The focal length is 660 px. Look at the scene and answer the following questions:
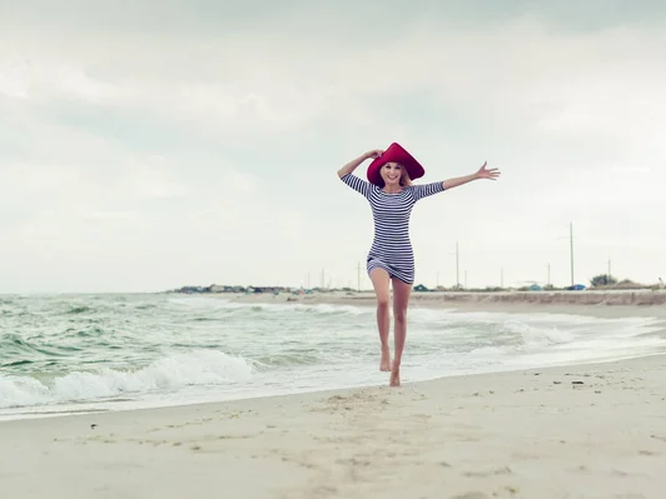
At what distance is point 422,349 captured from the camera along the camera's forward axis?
42.3ft

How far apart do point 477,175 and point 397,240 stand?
943mm

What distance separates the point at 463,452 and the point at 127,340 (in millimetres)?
13964

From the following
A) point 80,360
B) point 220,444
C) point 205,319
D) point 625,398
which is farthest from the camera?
point 205,319

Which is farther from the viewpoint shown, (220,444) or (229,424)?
(229,424)

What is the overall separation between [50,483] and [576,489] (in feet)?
7.40

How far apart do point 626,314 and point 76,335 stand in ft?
68.5

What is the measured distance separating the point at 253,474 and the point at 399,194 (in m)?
3.77

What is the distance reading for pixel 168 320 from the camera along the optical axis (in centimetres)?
2861

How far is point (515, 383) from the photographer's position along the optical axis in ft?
21.3

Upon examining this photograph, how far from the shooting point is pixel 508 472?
293cm

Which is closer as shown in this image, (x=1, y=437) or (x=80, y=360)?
(x=1, y=437)

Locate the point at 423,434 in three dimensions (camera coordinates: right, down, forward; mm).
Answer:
(503, 1026, 3671)

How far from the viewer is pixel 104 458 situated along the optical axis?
335cm

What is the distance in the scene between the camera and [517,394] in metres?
5.43

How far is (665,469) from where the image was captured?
297cm

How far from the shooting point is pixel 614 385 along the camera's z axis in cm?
580

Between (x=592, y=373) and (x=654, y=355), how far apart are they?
2.93 m

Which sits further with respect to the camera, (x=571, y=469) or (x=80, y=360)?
(x=80, y=360)

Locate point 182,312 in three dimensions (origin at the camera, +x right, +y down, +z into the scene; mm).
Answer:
(-10223, 4244, 44957)

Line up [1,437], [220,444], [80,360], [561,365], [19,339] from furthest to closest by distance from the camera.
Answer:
[19,339]
[80,360]
[561,365]
[1,437]
[220,444]

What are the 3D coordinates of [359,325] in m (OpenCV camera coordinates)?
(0.95, 2.69, 23.31)

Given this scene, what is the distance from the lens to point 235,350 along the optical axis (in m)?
12.8
